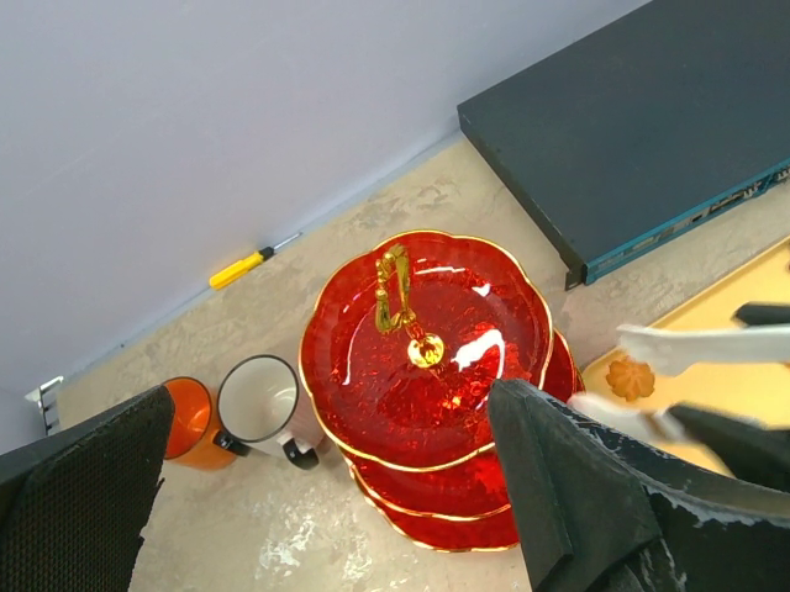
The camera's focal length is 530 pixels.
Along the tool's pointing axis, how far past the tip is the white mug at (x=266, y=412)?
The white mug at (x=266, y=412): 0.21 metres.
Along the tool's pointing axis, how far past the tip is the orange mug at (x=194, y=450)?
The orange mug at (x=194, y=450): 0.17 metres.
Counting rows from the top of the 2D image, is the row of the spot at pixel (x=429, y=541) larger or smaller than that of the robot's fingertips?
The row number is larger for the spot at pixel (x=429, y=541).
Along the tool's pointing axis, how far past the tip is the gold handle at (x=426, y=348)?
The gold handle at (x=426, y=348): 0.13 metres.
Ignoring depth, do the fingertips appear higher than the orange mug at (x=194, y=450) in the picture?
Yes.
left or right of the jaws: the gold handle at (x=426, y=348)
That's right.
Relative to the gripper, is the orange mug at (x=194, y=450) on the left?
Yes.
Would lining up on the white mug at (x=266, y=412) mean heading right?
No.
